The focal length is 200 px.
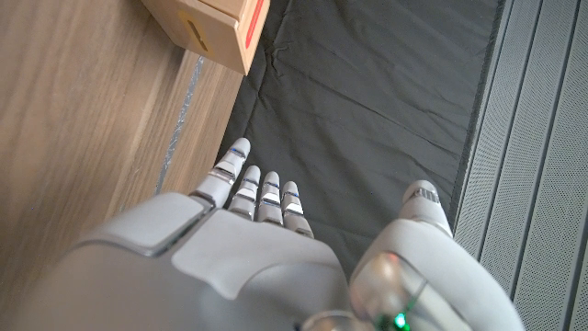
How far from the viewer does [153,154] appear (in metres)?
0.27

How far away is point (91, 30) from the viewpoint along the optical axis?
0.15m

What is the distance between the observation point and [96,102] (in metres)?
0.17

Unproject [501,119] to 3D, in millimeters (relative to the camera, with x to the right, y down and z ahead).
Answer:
(1397, -340, 1400)

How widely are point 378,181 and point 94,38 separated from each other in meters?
0.69

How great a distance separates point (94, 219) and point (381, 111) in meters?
0.73

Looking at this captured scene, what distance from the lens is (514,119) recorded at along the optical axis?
1.33m

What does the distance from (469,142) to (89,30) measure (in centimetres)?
101.5

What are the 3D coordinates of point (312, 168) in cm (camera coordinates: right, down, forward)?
(4.8, -1.2, 63.9)

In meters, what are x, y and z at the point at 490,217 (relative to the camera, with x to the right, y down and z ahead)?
(1.231, 0.264, 1.305)

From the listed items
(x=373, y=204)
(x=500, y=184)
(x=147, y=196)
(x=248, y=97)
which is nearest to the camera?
(x=147, y=196)

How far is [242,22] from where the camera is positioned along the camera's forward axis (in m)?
0.17

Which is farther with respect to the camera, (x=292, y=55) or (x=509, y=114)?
(x=509, y=114)

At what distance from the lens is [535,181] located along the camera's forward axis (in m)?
1.16

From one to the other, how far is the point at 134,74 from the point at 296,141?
1.504ft

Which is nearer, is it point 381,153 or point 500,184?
point 381,153

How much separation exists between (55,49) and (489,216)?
184.9cm

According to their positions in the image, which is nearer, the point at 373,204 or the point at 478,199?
the point at 373,204

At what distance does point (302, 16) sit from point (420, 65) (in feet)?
1.47

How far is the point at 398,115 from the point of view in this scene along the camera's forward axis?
27.75 inches

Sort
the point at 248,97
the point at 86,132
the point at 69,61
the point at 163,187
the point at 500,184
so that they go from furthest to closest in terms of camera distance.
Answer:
the point at 500,184 > the point at 248,97 > the point at 163,187 > the point at 86,132 > the point at 69,61

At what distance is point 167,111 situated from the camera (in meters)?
0.27

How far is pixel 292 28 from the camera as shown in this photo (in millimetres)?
630
